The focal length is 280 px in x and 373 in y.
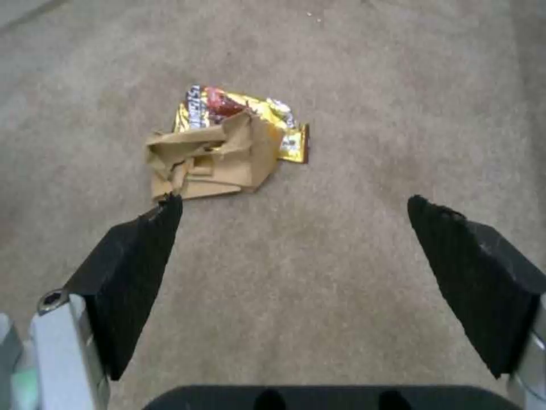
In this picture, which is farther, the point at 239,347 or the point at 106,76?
the point at 106,76

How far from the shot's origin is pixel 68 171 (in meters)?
0.373

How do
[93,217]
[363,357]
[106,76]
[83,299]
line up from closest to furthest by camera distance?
[83,299] → [363,357] → [93,217] → [106,76]

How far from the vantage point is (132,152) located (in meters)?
0.393

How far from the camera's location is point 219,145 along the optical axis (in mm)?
336

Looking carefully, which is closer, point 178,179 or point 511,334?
point 511,334

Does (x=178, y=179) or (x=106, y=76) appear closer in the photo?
(x=178, y=179)

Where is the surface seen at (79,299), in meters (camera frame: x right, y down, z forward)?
(-0.049, 0.018, 0.070)

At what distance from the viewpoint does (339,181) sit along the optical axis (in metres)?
0.370

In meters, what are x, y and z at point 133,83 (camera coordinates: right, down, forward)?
(-0.240, -0.158, 0.475)

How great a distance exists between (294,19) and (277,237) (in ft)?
1.426

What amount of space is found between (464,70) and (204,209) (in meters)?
0.508

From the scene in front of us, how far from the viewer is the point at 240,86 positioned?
0.476 m

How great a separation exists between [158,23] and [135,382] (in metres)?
0.538

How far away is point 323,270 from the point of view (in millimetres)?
306

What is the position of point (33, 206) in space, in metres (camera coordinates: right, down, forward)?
(-0.298, 0.001, 0.344)

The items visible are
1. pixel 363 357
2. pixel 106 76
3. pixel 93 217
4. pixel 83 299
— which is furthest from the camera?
pixel 106 76

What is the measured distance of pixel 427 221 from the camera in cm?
11.0

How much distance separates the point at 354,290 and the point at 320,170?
136 millimetres

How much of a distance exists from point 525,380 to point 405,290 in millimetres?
238

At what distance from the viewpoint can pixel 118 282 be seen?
0.080 m

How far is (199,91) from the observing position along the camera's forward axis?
39.8 centimetres

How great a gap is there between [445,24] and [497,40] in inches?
4.02
